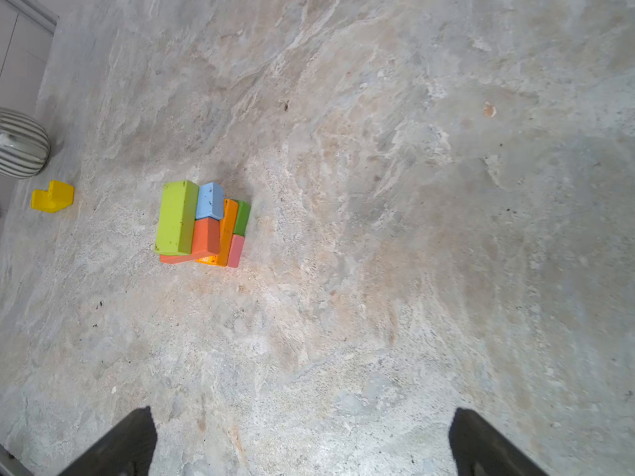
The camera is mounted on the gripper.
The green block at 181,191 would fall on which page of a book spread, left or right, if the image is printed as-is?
Left.

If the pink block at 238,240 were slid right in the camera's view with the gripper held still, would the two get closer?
Yes.

